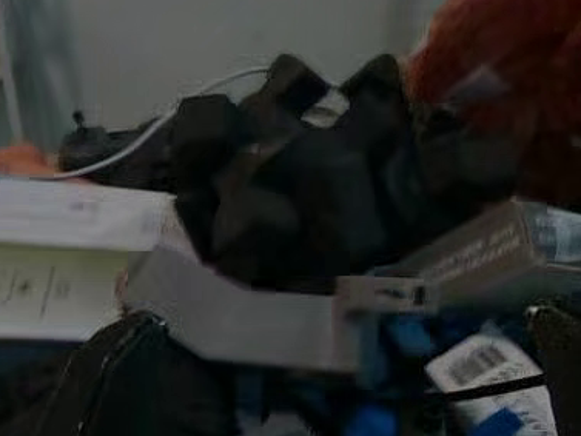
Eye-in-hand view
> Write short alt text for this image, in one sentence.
A blurry jumble of dark objects, boxes and a white cable against a pale wall.
> If you stretched a string from the grey carton seen at (507, 258) straight to the spot at (218, 313), how long would it be, in cm?
It's about 10.3 cm.
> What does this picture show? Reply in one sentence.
It is a dim, blurry view of a cluttered pile with dark bulky items, pale boxes or packaging, a white cable and some reddish material.
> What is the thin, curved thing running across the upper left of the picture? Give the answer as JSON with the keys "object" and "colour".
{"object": "cable", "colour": "white"}
> Q: distance between the spot at (141, 224) and the spot at (204, 333), in cm?
I get 8.0 cm.
